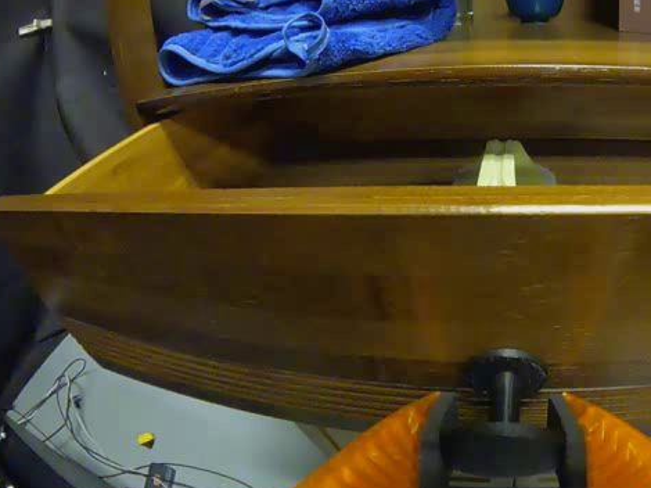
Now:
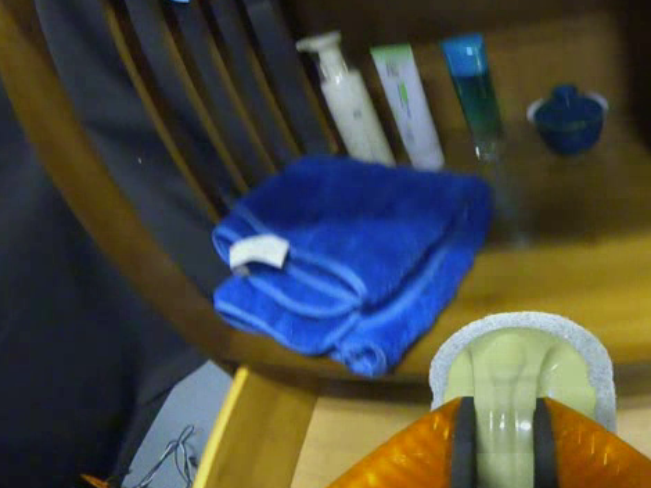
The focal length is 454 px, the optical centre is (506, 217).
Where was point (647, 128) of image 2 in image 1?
[604, 13]
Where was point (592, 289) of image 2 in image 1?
[549, 57]
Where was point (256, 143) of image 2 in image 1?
out of view
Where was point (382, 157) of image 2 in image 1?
hidden
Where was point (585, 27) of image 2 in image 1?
out of view
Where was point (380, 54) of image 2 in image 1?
out of view
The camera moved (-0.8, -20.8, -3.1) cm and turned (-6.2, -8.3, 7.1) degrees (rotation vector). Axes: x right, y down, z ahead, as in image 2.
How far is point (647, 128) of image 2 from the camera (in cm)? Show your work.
Same point in image 1: (604, 13)
Lens distortion: too large to triangulate
Depth by eye ≈ 44.5 cm
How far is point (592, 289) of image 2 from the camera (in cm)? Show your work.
Same point in image 1: (549, 57)
Lens distortion: too large to triangulate
Depth by eye ≈ 28.5 cm
